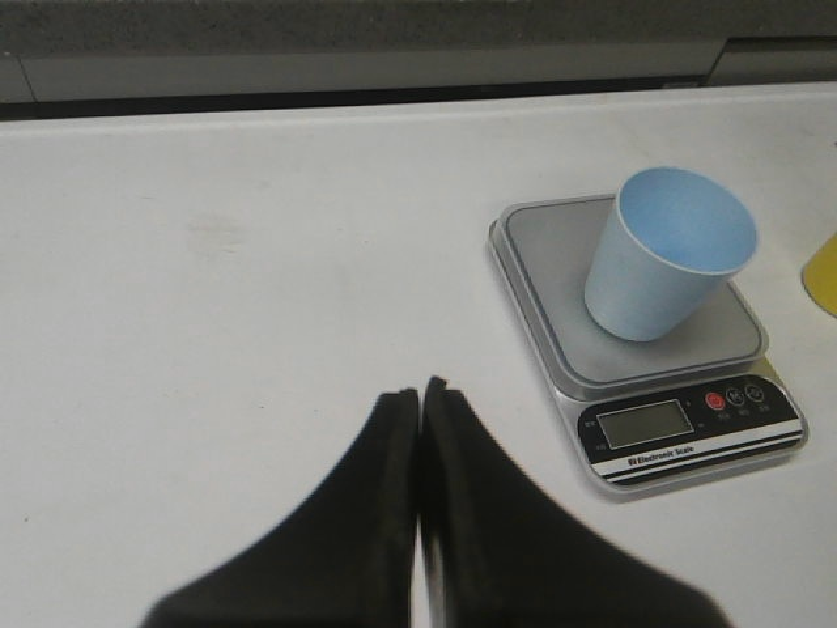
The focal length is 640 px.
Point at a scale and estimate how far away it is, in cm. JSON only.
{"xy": [687, 406], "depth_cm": 38.1}
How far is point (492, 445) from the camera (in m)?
0.097
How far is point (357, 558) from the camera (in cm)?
6.6
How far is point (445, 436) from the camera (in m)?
0.100
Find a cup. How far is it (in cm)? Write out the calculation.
Location: (678, 234)
Edge pixels: (592, 316), (721, 187)
Span in pixels = √((721 - 592)² + (316 - 187)²) = 182 px
Actual span ≈ 9.9 cm
Distance = focal length · actual span / span in pixels = 640 · 9.9 / 182 = 34.8 cm
